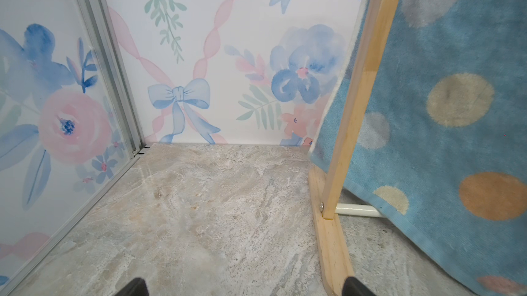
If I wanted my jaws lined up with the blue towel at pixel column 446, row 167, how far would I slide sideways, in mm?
204 mm right.
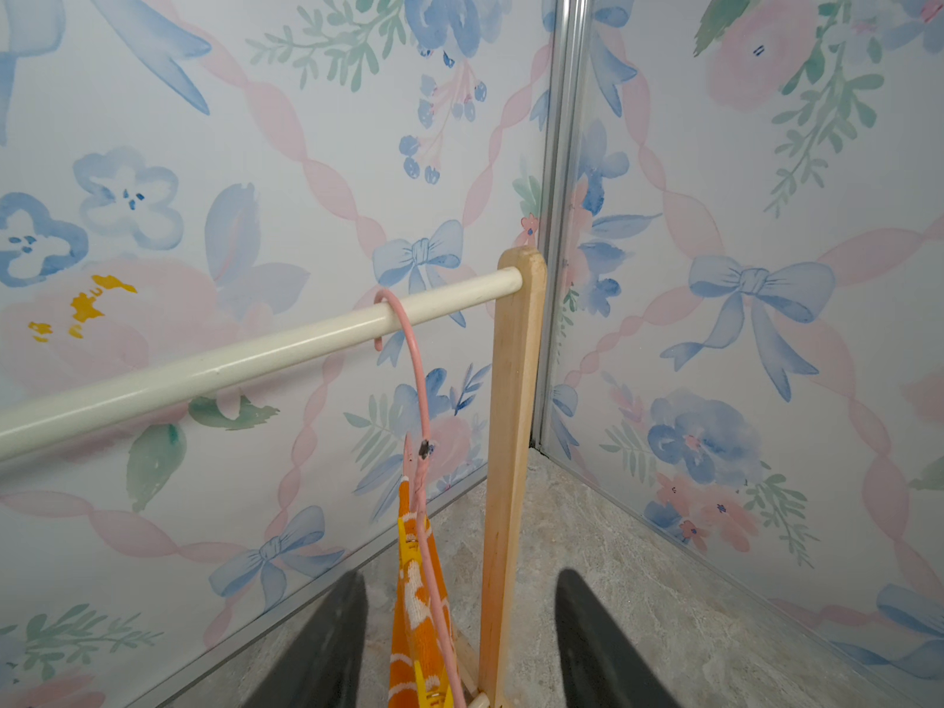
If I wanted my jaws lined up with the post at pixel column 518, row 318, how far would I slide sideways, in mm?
31 mm right.
